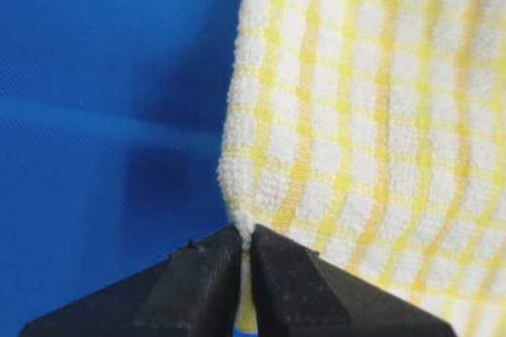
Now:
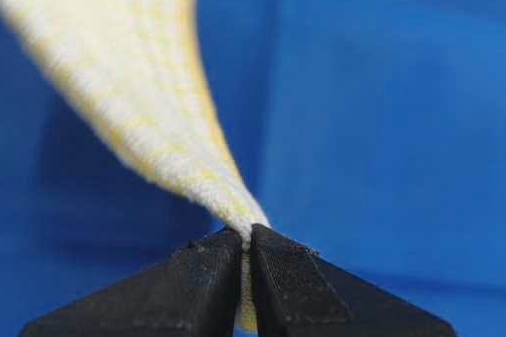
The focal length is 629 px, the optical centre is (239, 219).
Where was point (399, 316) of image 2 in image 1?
on the gripper
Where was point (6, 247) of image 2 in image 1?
[132, 133]
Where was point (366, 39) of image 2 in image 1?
out of view
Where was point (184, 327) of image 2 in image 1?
on the gripper
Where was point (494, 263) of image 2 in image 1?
out of view
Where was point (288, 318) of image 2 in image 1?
on the gripper
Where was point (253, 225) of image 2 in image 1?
moved
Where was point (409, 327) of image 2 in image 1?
on the gripper
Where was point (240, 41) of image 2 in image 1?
out of view
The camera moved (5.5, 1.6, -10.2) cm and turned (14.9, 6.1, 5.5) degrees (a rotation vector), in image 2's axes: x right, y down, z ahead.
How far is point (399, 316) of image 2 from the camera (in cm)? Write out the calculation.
In image 1: it moves with the camera, so can't triangulate
Estimated depth ≈ 9.7 cm
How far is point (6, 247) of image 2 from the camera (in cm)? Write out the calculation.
In image 1: (132, 133)
Lens distortion: small
Without the rotation = (132, 133) rotated by (-14.9, -6.1, -5.5) degrees = (61, 312)
Disparity in y = 312 − 247 = 65 px
Pixels from centre = 312 − 219 = 93 px
Depth = (focal length × move down − pixels from centre × move ahead) / disparity = (629 × 1.6 − 93 × (-10.2)) / 65 = (1006.4 − (-948.6)) / 65 = 1955 / 65 = 30.1 cm
